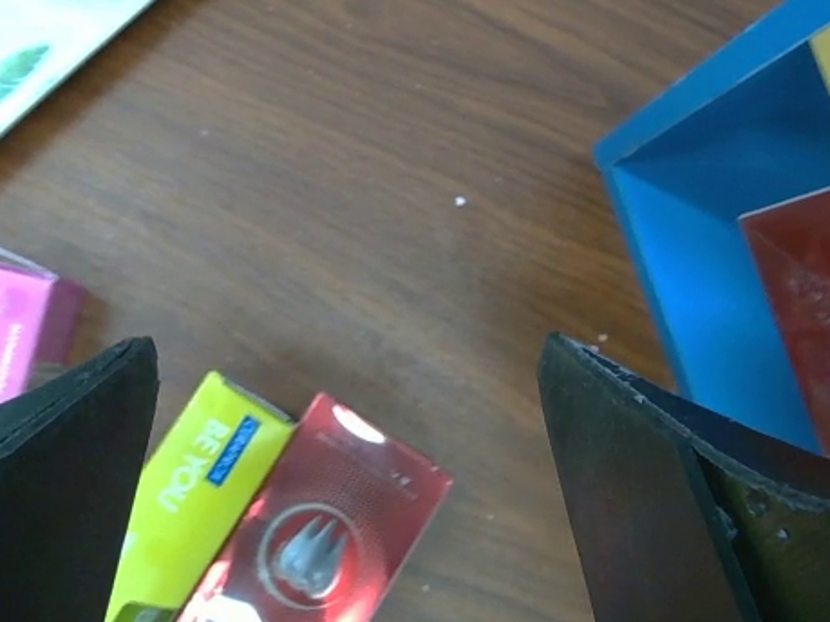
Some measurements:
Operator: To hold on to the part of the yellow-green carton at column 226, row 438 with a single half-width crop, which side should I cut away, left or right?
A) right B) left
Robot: A
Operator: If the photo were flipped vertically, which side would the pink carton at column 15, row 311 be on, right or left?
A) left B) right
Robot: A
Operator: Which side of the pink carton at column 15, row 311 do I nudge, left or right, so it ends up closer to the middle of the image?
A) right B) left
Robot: B
